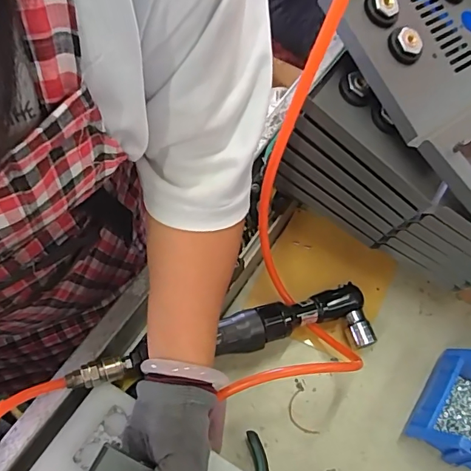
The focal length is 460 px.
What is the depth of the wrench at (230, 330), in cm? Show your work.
Opposite edges: (66, 387), (365, 313)
True span parallel to the image plane ≈ 30.8 cm
Span in pixels = √((365 − 66)² + (387 − 313)²) = 308 px
Distance = focal length × true span / span in pixels = 460 × 30.8 / 308 = 46.0 cm
